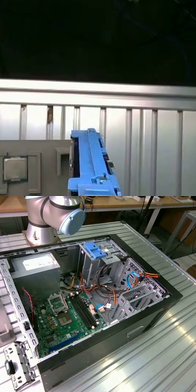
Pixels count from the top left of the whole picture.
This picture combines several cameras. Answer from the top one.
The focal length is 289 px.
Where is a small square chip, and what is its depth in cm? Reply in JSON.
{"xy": [14, 166], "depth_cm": 40.8}
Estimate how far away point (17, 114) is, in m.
0.428
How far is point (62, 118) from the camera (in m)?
0.432
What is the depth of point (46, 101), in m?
0.430
